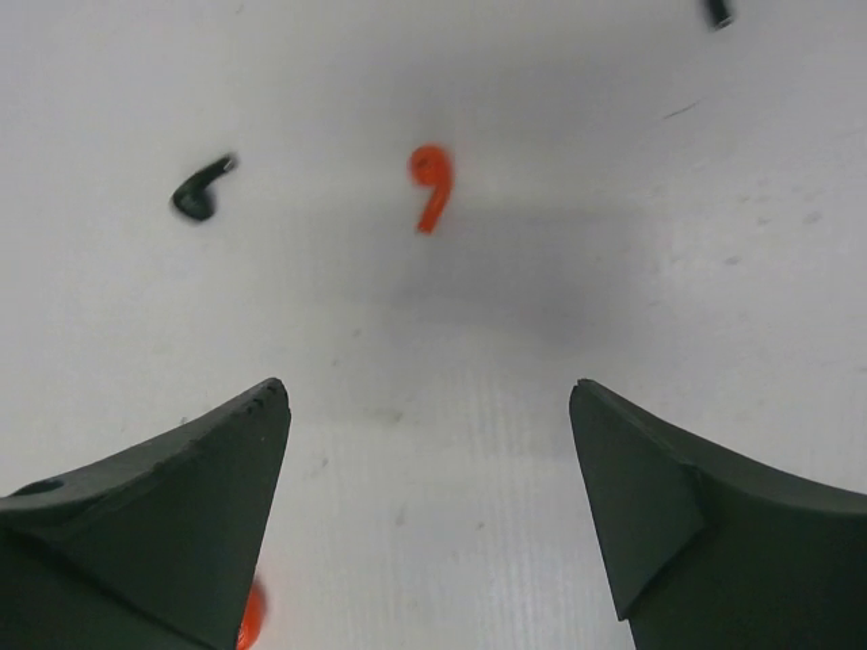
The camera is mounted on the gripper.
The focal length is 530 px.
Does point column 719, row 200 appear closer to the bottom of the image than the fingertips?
no
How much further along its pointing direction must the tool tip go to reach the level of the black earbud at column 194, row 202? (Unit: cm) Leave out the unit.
9.4
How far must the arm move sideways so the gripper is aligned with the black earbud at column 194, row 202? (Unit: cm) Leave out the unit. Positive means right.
-9.7
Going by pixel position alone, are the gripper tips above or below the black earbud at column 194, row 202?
below
